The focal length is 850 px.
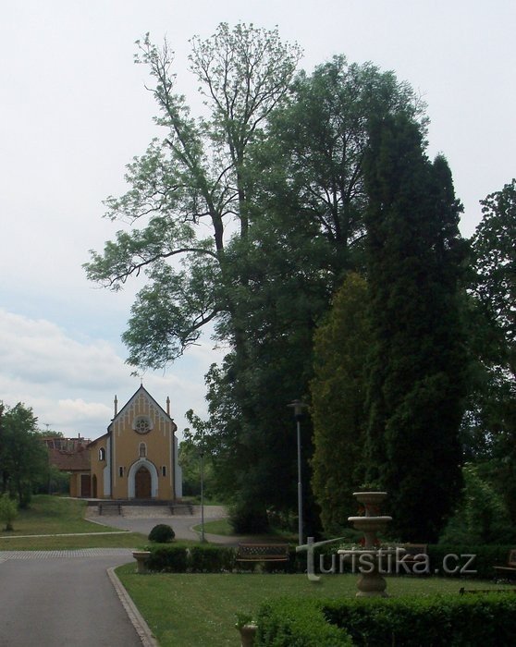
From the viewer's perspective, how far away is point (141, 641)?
1291 centimetres

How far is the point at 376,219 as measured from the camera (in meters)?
28.1

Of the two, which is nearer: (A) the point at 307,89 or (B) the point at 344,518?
(B) the point at 344,518

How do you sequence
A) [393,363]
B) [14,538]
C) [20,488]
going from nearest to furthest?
1. [393,363]
2. [14,538]
3. [20,488]

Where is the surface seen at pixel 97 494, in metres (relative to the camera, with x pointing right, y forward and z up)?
(-13.99, 74.56, -14.96)

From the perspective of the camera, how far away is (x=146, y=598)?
18.0 m

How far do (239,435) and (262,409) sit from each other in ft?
8.26

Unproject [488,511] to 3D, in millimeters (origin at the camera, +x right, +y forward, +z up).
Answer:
(6729, 24938, -5489)

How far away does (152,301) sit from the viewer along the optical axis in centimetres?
3794

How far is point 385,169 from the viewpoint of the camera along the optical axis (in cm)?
2814

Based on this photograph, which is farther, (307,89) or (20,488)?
(20,488)

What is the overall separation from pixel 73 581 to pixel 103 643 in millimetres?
10394

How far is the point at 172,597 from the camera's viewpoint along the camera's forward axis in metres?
18.2

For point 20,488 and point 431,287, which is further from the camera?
point 20,488

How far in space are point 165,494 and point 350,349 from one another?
4647 cm

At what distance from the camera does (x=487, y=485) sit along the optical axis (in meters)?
25.4

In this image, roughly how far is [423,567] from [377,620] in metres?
12.0

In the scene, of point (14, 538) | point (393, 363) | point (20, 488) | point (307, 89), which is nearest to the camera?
point (393, 363)

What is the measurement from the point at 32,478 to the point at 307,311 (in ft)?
133

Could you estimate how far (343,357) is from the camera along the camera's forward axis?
98.6ft

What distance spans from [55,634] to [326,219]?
2501 cm

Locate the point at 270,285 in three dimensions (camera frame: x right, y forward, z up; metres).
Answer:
(0.50, 34.28, 1.54)

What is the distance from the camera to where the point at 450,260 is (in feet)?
90.2
